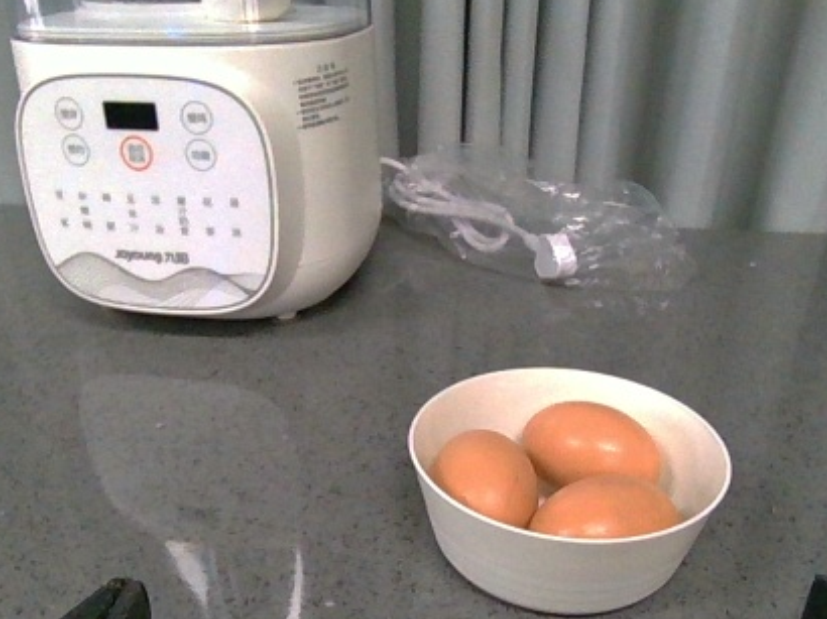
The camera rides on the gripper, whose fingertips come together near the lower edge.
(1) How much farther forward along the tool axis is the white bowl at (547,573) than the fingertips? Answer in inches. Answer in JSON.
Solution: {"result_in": 5.2}
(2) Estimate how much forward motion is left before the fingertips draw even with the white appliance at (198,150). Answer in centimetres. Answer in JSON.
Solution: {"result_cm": 36.1}
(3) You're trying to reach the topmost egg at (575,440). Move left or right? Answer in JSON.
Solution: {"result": "right"}
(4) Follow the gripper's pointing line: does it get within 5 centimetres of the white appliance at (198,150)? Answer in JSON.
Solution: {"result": false}
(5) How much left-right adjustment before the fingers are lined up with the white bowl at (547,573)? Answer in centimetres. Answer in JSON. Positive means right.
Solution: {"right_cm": 4.3}
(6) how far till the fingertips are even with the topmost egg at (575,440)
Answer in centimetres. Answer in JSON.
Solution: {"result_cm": 19.9}
